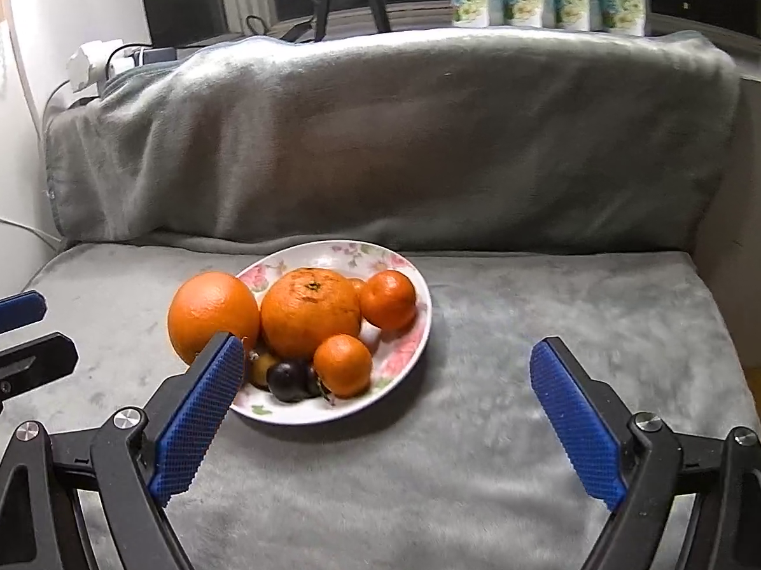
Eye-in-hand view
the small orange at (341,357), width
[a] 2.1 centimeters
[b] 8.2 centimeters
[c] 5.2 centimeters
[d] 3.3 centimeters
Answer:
[d]
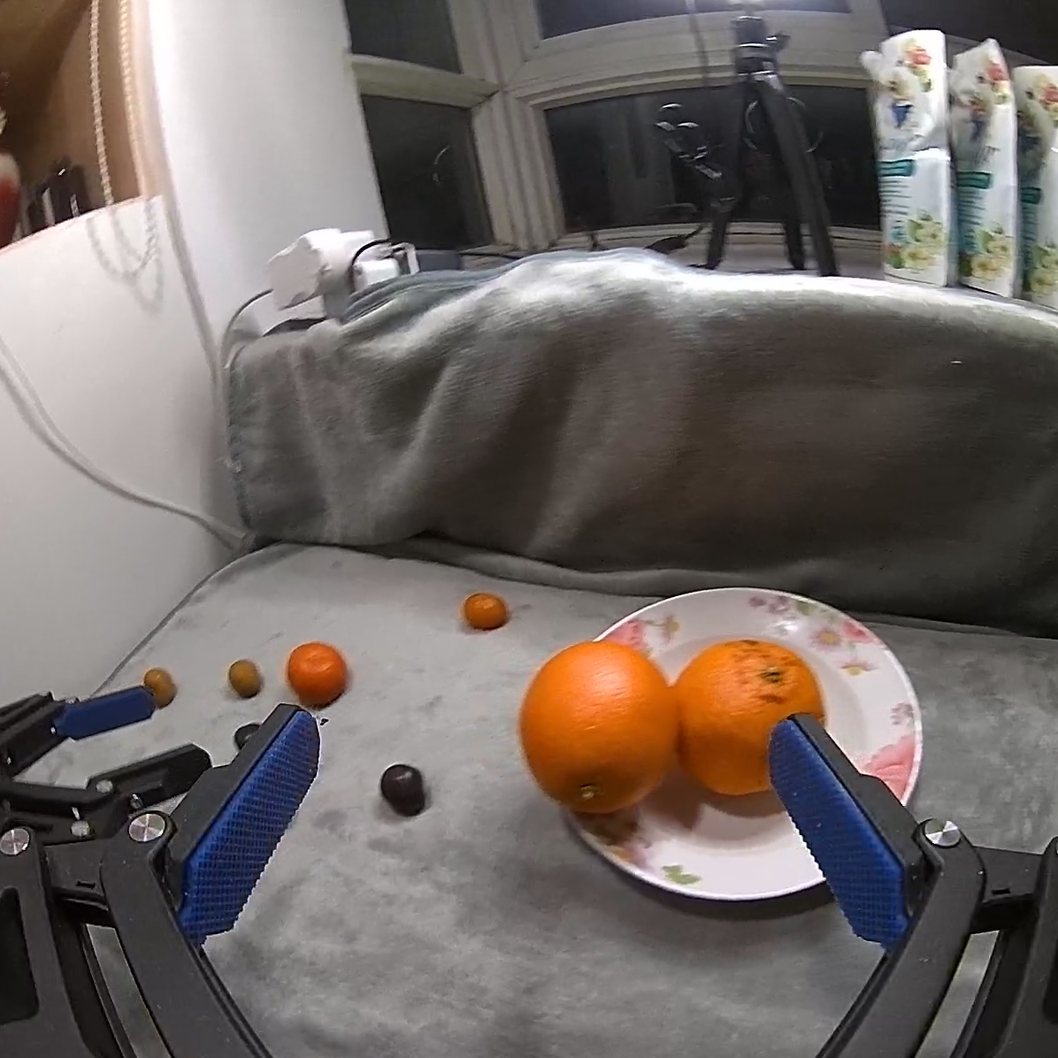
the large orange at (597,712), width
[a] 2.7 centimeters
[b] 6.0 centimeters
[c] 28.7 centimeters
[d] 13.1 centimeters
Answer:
[b]
